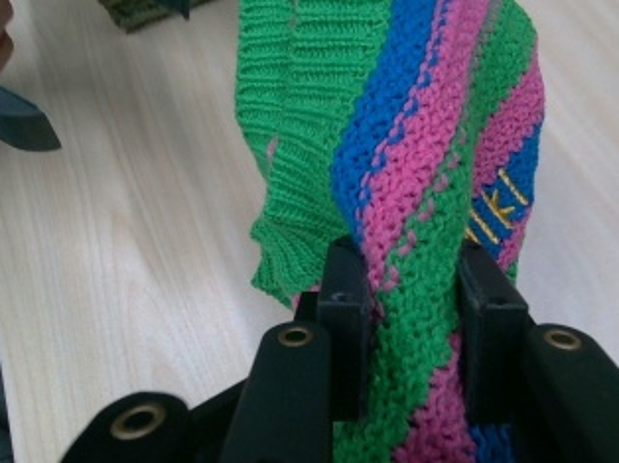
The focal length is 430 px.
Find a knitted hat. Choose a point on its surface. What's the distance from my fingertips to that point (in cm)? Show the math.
Where the fingertips would meet: pixel (394, 261), depth ~ 11.2 cm
Knitted hat: pixel (391, 87), depth ~ 9.0 cm
Forward = object depth - fingertip depth = 9.0 - 11.2 = -2.2 cm
Right of the fingertips ~ -0.2 cm
Down from the fingertips ~ -3.8 cm
Distance = sqrt(forward**2 + right**2 + down**2) = sqrt((-2.2)**2 + (-0.2)**2 + (-3.8)**2) = 4.4 cm
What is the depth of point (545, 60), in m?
0.238
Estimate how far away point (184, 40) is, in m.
0.268
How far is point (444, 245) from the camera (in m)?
0.085
